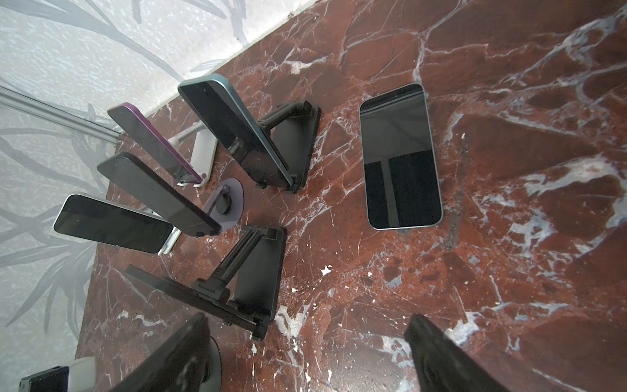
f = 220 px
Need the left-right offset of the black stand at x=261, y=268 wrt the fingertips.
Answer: 5.7cm left or so.
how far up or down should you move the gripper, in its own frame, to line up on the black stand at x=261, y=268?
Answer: The gripper should go 12.9cm down.
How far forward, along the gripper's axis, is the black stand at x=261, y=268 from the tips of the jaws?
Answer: 16.8cm more.
